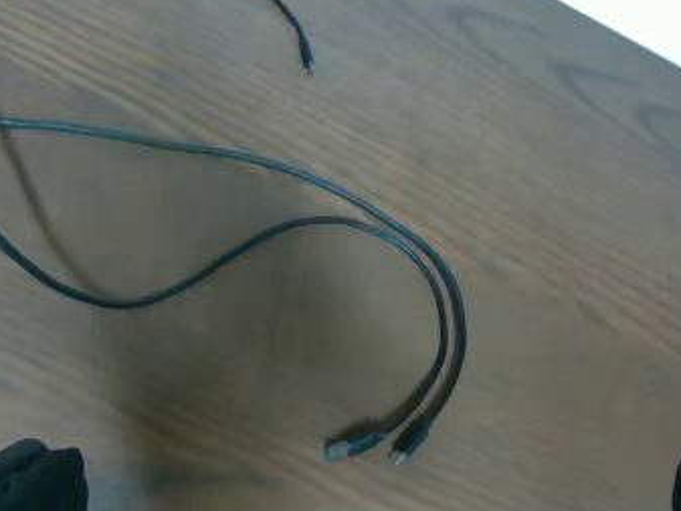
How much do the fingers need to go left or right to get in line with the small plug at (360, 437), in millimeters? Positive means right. -14
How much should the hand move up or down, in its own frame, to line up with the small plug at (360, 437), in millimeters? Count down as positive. 194
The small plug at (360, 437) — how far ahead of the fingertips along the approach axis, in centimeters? 22.2
